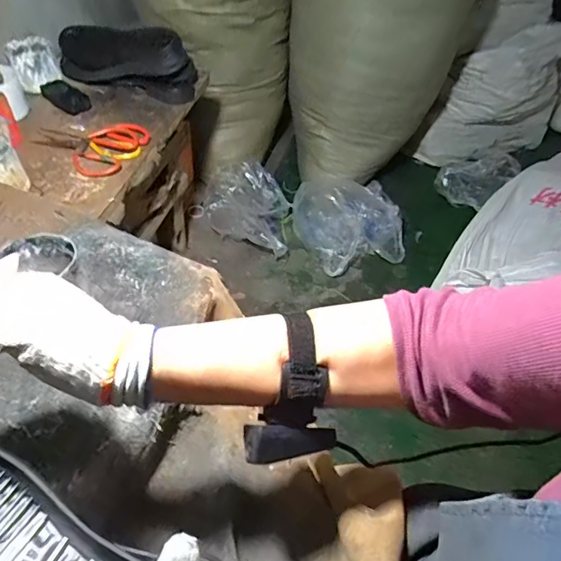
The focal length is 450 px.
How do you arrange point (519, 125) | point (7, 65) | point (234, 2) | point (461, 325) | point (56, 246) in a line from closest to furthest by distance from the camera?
point (461, 325), point (56, 246), point (7, 65), point (234, 2), point (519, 125)

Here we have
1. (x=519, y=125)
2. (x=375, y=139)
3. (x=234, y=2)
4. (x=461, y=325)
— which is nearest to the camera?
(x=461, y=325)

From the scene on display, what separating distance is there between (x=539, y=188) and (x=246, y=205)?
89.6cm

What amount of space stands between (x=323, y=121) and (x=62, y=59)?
77.1cm

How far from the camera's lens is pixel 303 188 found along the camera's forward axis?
1403mm

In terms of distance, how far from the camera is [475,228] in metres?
1.309

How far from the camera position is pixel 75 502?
41.5 centimetres

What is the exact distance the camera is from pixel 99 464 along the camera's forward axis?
438 mm

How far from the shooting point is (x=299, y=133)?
1587mm

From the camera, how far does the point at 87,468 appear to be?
1.415 feet

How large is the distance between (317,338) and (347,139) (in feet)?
4.145

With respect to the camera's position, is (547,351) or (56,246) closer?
(547,351)

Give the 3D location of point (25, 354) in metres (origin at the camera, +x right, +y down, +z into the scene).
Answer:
(-0.159, 0.046, 0.279)

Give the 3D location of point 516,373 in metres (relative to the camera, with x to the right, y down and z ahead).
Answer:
(0.142, 0.056, 0.270)

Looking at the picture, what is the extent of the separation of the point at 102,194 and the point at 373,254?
0.874 meters

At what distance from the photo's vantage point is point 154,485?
1.598ft

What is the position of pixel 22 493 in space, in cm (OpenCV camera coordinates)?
(-15.7, 13.0, 27.4)

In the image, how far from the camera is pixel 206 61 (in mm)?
1534

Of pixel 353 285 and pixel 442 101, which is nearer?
pixel 353 285

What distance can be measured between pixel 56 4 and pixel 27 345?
1.160 metres

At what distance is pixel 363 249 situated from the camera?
4.595 ft

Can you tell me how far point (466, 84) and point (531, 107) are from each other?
0.954 feet

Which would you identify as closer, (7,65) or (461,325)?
(461,325)
